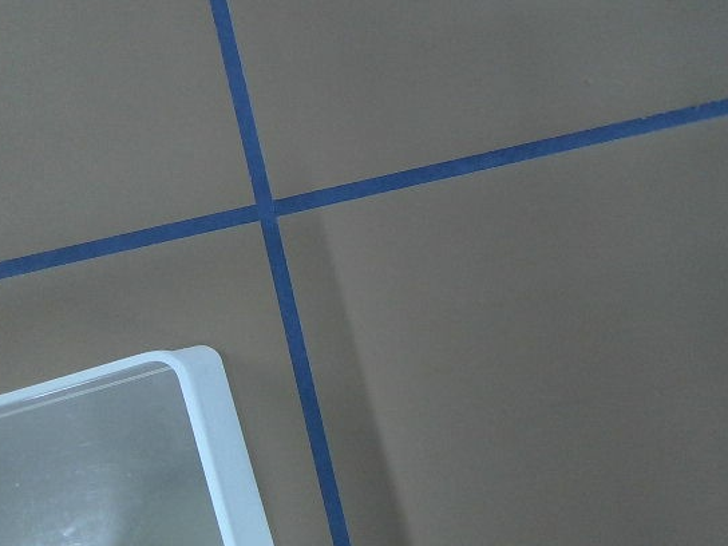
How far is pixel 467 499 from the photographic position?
14.74 inches

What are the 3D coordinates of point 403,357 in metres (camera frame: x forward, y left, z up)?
(0.373, -0.024, -0.051)

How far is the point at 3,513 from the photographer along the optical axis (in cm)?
36.9

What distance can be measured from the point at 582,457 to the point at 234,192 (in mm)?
262

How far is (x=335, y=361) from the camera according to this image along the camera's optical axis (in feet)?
1.221

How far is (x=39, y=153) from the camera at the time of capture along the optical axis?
367 mm

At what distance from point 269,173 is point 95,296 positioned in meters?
0.126

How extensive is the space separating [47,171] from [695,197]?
388mm

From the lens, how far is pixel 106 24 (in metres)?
0.367

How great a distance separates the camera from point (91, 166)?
36.8cm

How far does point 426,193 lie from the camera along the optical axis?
372 millimetres

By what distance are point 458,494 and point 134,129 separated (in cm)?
29.1

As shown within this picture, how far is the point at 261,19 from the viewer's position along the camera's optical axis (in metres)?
0.369

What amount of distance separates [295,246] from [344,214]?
0.035 meters

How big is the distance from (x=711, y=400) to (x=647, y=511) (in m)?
0.077

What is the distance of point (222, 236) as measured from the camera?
1.214 ft

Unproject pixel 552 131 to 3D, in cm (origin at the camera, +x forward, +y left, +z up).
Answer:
(37.3, -11.3, 8.5)

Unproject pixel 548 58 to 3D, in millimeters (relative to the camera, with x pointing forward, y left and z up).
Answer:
(372, -111, 129)
